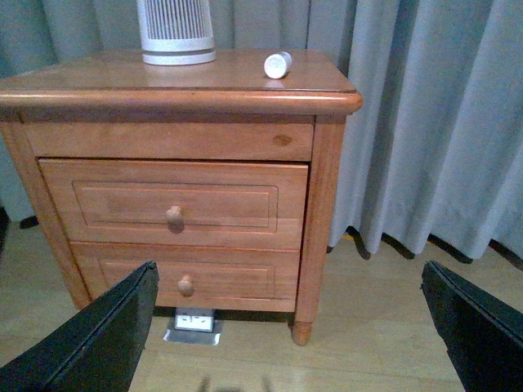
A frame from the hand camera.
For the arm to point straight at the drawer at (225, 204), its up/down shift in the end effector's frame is 7.1in down.
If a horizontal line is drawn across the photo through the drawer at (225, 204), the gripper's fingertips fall below it.
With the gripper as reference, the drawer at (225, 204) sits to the left.
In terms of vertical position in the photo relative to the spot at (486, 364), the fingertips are further up.
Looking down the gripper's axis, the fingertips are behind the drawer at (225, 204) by 13.5in.
